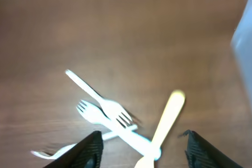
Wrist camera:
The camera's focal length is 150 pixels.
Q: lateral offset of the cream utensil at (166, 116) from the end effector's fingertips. Around 0.033 m right.
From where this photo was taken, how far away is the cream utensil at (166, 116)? It's about 0.232 m away.
